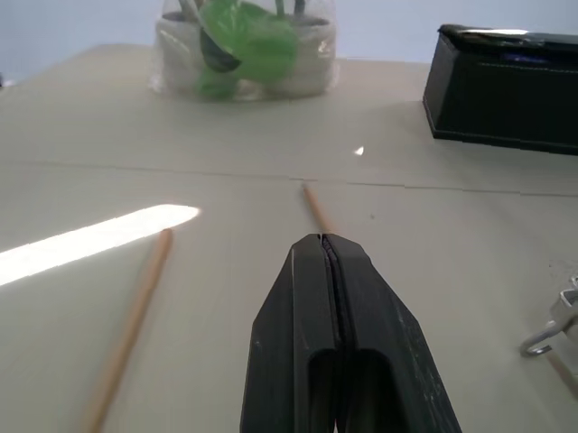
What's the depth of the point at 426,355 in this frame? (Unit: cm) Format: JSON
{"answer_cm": 6.1}

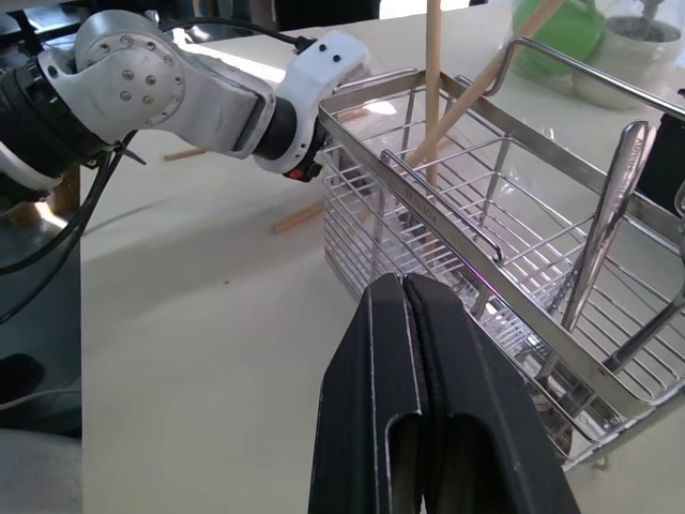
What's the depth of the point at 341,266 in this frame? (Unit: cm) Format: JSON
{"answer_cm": 31.1}

